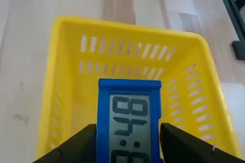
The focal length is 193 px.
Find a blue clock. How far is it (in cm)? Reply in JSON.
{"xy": [130, 138], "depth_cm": 9.6}
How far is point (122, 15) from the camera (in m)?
0.23
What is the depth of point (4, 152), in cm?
13.8
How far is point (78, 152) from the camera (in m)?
0.07
